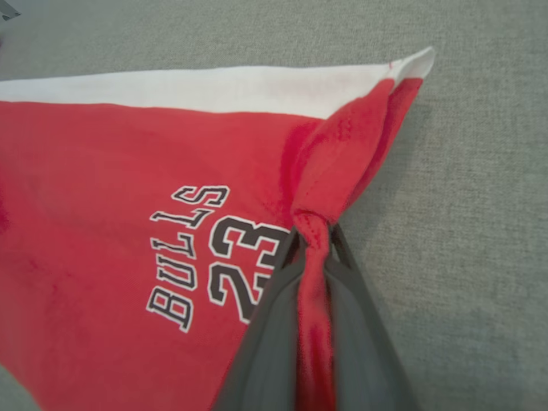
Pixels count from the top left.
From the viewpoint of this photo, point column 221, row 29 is 19 cm away.
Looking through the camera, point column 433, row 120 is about 11 cm away.
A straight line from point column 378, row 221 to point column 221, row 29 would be 16 cm long.
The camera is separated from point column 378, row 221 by 11 cm.
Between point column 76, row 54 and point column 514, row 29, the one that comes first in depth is point column 514, row 29.
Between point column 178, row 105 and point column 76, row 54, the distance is 17 cm.
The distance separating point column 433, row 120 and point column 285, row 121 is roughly 6 cm.
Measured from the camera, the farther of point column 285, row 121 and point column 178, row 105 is point column 178, row 105.
